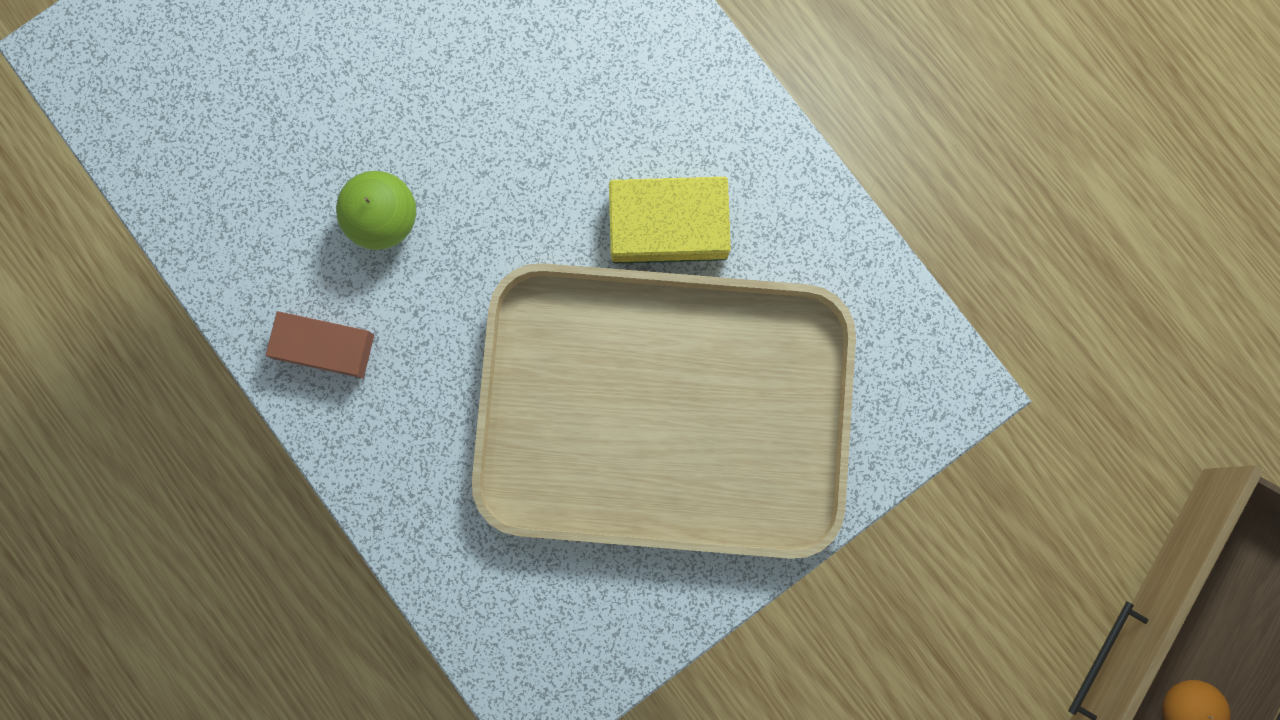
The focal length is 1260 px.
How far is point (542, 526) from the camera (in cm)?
103.8
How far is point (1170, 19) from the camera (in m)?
1.851
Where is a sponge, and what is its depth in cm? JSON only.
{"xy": [669, 220], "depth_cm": 103.4}
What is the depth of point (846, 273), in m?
1.065
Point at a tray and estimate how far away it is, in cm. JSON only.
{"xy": [665, 411], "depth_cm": 104.9}
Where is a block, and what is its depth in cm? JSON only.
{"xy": [320, 344], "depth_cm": 103.2}
